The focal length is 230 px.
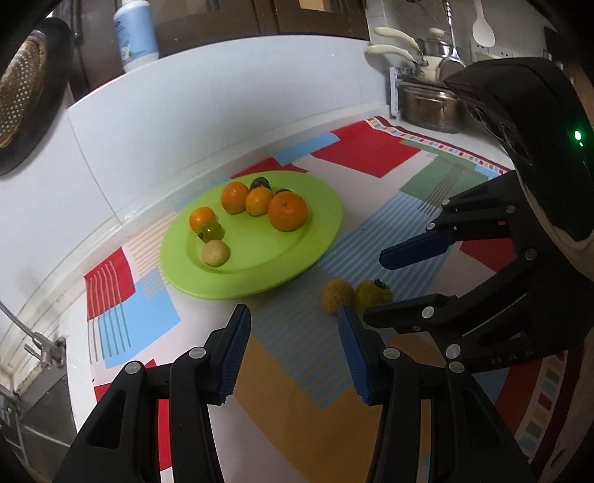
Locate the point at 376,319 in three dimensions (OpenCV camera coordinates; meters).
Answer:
(0.050, 0.041, 0.128)

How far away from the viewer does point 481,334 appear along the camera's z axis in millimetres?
64

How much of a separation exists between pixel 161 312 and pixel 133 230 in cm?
16.1

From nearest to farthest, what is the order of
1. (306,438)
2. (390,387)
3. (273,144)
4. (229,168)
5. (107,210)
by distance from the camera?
(390,387)
(306,438)
(107,210)
(229,168)
(273,144)

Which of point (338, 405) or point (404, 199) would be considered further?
point (404, 199)

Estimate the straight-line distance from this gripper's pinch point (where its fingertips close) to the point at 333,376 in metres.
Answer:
0.059

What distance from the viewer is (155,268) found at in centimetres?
24.7

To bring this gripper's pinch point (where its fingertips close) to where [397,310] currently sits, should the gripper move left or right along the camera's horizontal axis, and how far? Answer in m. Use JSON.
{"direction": "right", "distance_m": 0.057}

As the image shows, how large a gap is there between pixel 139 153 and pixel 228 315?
0.260 m

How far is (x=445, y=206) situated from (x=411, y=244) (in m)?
0.042

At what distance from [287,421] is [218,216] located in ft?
0.821

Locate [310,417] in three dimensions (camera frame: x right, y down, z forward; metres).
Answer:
(0.011, 0.108, 0.121)

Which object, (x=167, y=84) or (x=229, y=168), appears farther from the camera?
(x=229, y=168)

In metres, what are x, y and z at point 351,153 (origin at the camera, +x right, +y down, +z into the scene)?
(0.103, -0.178, 0.377)

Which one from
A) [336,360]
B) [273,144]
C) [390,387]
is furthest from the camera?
[273,144]

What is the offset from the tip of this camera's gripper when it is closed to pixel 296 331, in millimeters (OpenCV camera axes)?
(2, 26, 38)

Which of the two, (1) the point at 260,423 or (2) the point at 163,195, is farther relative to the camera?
(2) the point at 163,195

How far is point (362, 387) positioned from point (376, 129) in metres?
0.540

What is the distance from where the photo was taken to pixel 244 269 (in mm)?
215

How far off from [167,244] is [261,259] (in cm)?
12.4

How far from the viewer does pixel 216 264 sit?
219mm

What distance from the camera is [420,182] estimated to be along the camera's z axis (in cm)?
28.8

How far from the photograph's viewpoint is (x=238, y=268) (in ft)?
0.720

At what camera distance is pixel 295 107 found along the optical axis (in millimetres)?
377

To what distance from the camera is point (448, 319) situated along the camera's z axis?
3.22 inches

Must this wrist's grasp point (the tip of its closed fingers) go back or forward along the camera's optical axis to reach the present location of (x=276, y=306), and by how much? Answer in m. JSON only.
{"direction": "forward", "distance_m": 0.057}

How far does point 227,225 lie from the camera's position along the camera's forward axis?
0.273 m
